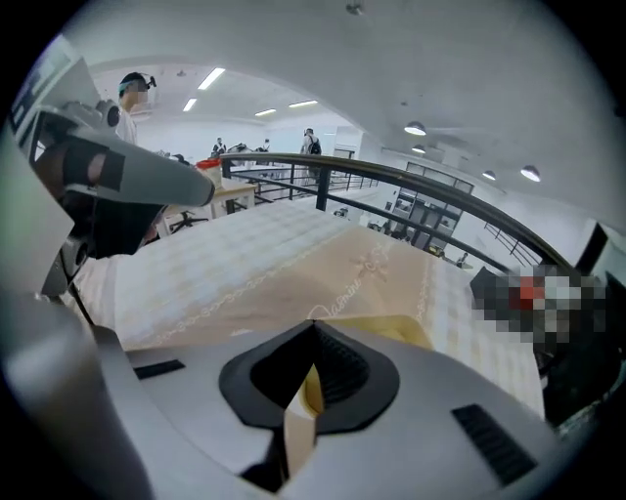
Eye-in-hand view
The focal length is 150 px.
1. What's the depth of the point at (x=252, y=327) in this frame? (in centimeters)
That's 21.0 cm.
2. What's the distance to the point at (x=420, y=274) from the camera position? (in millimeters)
Maybe 381 mm.
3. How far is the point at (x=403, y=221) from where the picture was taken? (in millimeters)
Estimated at 701 mm.
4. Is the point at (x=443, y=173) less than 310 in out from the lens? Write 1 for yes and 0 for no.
1
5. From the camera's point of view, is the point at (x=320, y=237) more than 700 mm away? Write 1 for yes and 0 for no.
0
